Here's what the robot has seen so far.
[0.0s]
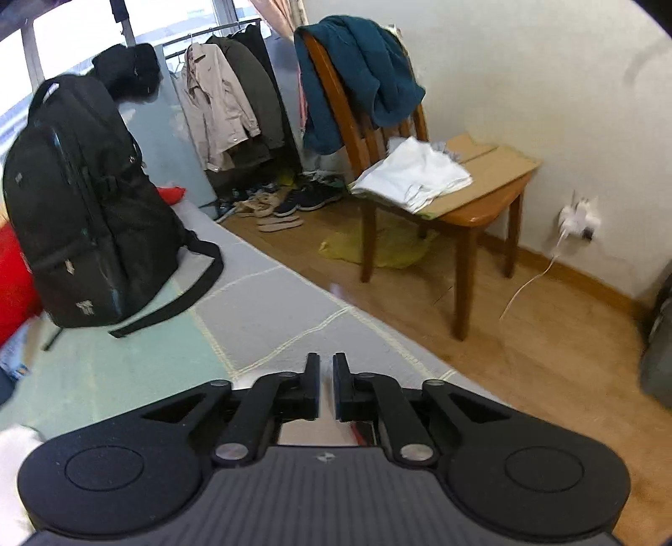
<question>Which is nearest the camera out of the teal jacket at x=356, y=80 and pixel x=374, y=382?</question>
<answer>pixel x=374, y=382</answer>
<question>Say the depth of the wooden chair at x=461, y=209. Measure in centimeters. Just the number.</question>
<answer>64.6</answer>
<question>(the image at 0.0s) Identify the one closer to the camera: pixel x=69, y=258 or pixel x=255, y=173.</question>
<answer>pixel x=69, y=258</answer>
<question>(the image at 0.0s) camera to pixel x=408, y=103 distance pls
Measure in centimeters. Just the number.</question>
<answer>77.5</answer>
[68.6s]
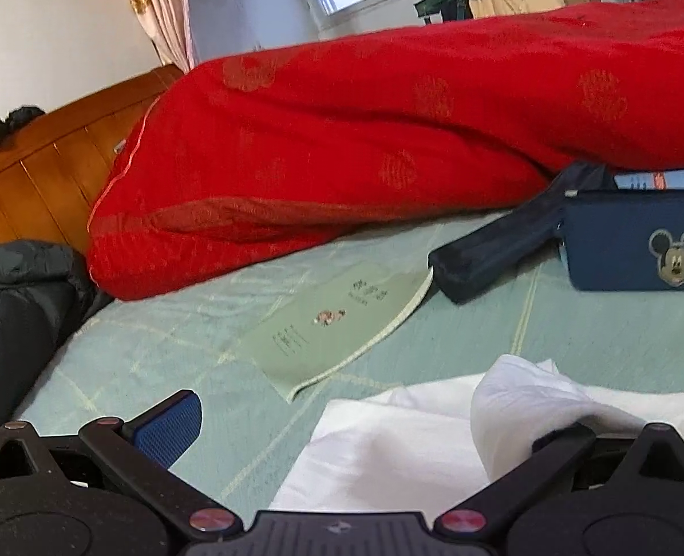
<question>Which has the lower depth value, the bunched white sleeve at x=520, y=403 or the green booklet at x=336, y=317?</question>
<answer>bunched white sleeve</answer>
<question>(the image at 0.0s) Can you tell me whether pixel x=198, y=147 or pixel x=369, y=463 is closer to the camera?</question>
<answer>pixel x=369, y=463</answer>
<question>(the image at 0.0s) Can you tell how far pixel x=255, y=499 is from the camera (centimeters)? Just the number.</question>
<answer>4.3</answer>
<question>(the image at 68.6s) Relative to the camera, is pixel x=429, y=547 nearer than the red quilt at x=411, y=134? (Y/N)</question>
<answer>Y</answer>
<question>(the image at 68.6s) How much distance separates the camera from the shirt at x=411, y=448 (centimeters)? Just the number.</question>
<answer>24.7</answer>
